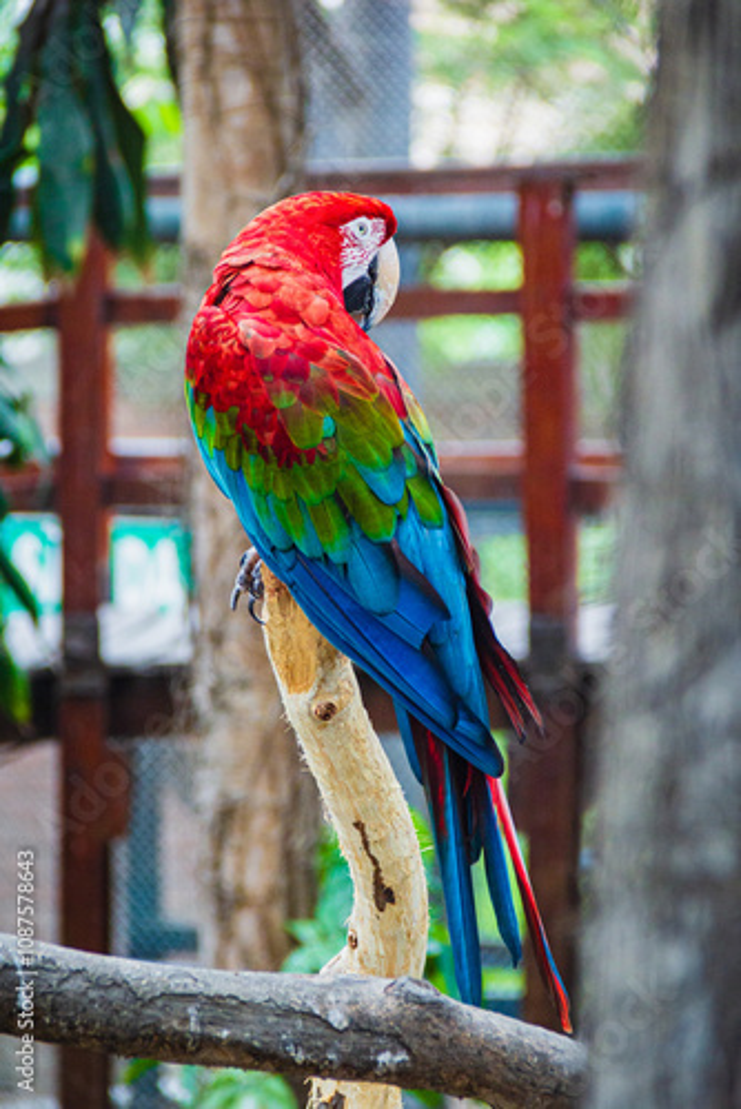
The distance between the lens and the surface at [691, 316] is 0.9 m.
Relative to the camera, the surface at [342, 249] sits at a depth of 1.6 m.
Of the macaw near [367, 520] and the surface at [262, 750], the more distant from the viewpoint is the surface at [262, 750].
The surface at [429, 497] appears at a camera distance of 1.5 m.
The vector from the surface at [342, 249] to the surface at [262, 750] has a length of 0.8 m.
